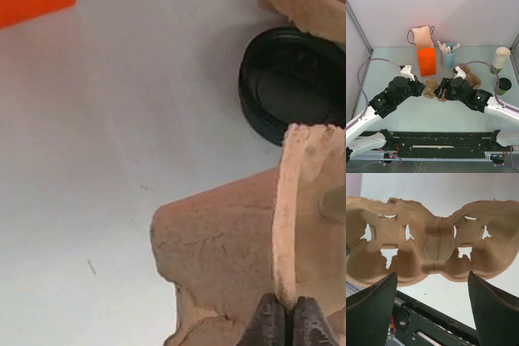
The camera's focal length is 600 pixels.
the surface at (x=215, y=299)-to-loose black lid at (x=299, y=84) depth gap ... 28.8 centimetres
closer: the surface at (x=249, y=54) or the pulp carrier at (x=254, y=250) ... the pulp carrier at (x=254, y=250)
more distant of the surface at (x=11, y=253) / the surface at (x=256, y=188) ... the surface at (x=11, y=253)
